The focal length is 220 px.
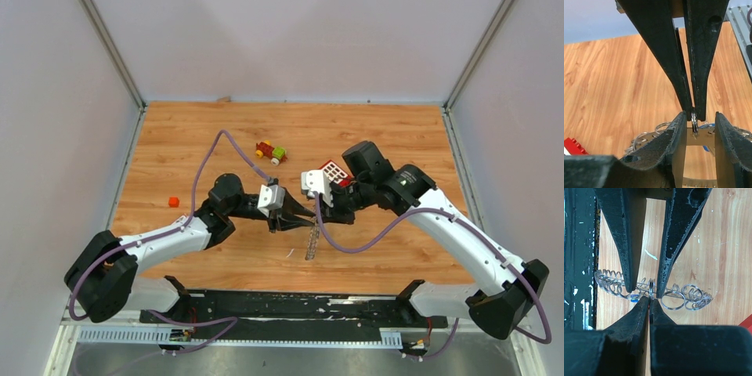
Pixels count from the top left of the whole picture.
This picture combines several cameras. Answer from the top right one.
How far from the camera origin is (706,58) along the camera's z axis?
12.1cm

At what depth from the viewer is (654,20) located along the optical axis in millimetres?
102

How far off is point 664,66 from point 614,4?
62.8 cm

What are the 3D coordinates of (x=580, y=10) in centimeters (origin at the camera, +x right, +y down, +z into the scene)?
(-22.5, -24.9, 70.5)

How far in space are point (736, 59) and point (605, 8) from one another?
16.93 inches

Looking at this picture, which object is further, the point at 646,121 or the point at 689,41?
the point at 646,121

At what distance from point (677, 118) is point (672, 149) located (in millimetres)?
48

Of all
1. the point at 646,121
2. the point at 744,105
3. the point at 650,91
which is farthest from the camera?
the point at 650,91

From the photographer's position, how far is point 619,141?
430 mm

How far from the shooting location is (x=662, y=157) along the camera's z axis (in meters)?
0.079

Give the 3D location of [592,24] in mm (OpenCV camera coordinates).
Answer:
(-202, -219, 740)

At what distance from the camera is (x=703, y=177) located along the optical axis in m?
0.341

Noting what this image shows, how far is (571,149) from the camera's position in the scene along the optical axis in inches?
15.88

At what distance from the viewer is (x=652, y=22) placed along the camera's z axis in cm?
10.3

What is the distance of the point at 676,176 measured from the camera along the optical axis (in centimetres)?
9.3

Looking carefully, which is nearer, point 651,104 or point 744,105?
point 744,105

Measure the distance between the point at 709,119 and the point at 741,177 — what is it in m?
0.360

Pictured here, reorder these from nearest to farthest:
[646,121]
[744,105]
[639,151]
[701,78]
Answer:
[639,151] → [701,78] → [744,105] → [646,121]

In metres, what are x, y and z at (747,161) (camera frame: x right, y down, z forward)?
(0.030, 0.023, 0.069)

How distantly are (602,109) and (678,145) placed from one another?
416 millimetres

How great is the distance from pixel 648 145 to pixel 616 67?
0.505m

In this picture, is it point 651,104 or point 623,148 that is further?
point 651,104

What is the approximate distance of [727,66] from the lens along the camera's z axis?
0.490 m
